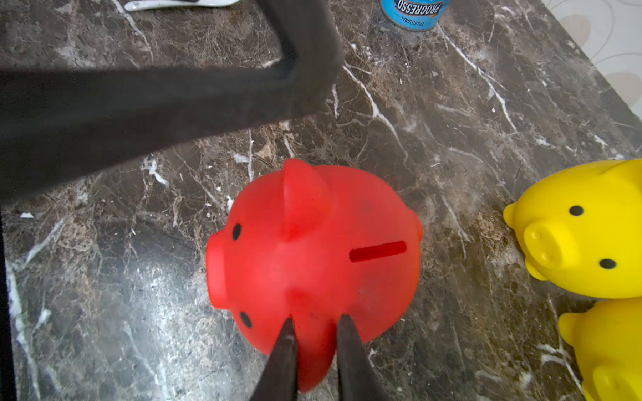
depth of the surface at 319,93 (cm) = 5.7
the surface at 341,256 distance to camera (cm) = 9.8
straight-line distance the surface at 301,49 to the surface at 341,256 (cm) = 7.3
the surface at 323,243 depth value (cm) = 9.7
